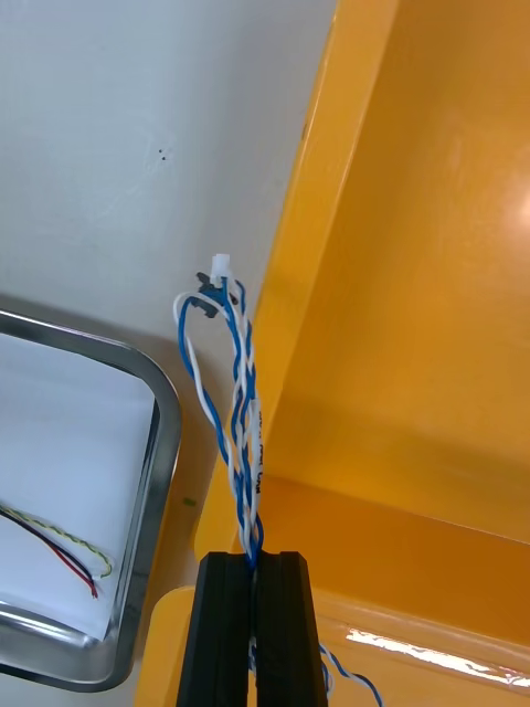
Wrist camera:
(1) In the actual world, the spot at (289, 257) is how far from the spot at (29, 116)? [inches] A rough figure will do.
Solution: 6 inches
(2) How far does the camera sit from the spot at (289, 257)? [inches] A rough figure will do.
Solution: 6 inches
(3) The spot at (341, 71) or the spot at (144, 527), which one's closer?
Solution: the spot at (341, 71)
(4) how far is it the spot at (144, 527) to the spot at (326, 484)
[inches] A rough figure will do.
Solution: 4 inches
(5) What's the z-distance of the spot at (472, 219) from the camera? [inches] A rough figure will do.
Solution: 8 inches
(6) How far does the camera sit from the spot at (326, 484)? [inches] A rough figure will do.
Solution: 10 inches
(7) Find the distance between the spot at (477, 392) and the camera. [inches] A rough figure will do.
Solution: 9 inches
